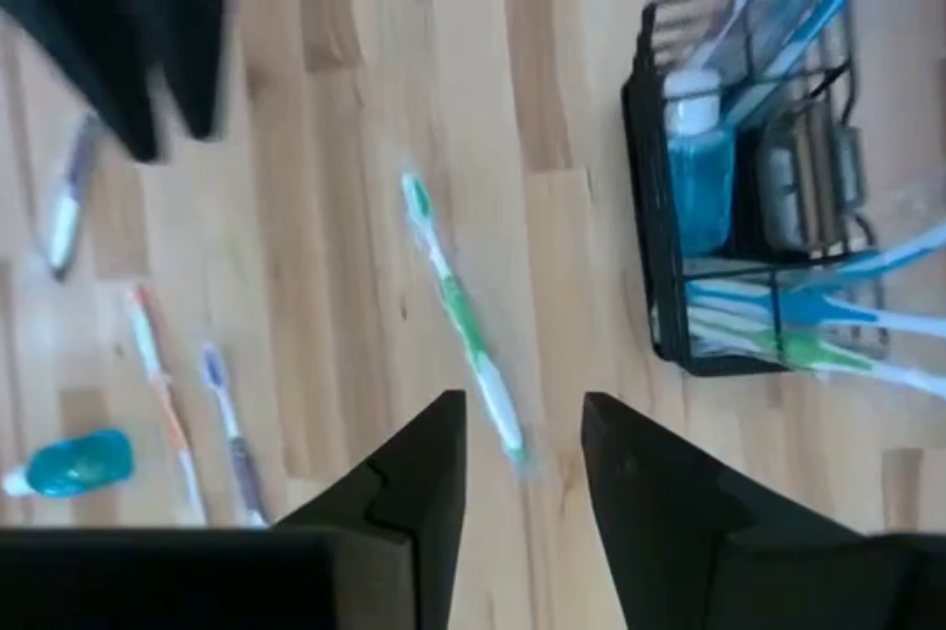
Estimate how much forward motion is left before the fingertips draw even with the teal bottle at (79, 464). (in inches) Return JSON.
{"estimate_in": 9.2}

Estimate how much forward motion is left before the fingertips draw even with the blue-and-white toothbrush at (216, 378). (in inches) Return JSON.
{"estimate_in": 9.8}

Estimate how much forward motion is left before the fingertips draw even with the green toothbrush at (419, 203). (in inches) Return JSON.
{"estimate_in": 9.7}

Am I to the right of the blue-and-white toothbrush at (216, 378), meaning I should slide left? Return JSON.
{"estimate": true}

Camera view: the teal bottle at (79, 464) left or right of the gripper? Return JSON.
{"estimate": "left"}

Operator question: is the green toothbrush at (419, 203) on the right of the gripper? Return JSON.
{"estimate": false}

